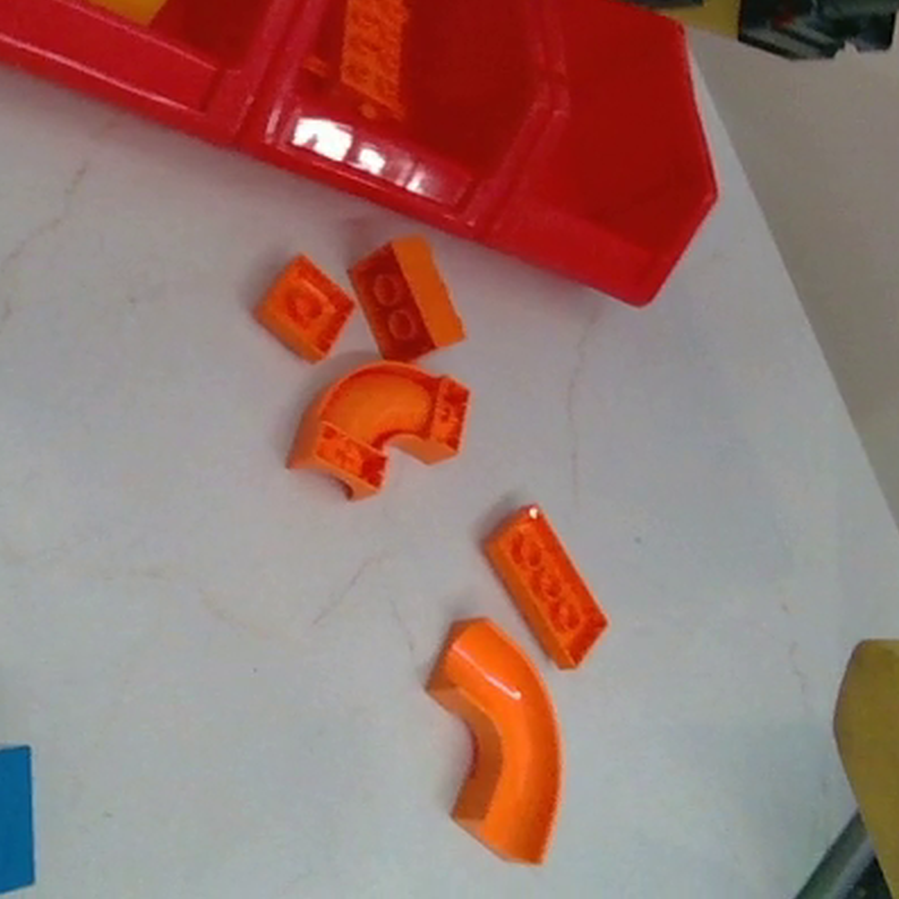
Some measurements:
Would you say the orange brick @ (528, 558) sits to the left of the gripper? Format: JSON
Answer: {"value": false}
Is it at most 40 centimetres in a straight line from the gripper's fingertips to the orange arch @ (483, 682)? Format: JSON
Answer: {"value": true}
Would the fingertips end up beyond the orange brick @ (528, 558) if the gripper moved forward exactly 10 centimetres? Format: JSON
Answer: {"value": false}
